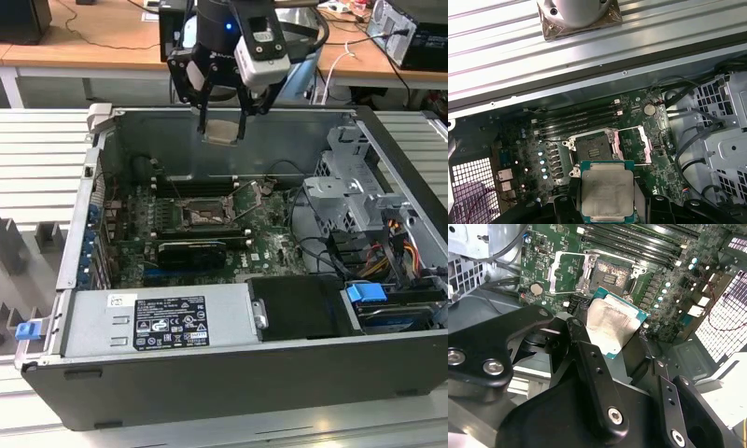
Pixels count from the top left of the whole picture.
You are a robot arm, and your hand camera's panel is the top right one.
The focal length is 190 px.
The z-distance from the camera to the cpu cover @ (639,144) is 33 centimeters.
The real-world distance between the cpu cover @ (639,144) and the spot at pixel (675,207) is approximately 22 centimeters.
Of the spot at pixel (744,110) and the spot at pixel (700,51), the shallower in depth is the spot at pixel (700,51).
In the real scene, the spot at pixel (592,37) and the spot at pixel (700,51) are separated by 23 centimeters, point to point.
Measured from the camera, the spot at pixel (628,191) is 15 centimeters away.
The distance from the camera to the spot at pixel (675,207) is 11 centimeters.
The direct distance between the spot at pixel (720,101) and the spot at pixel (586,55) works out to 25 centimeters.
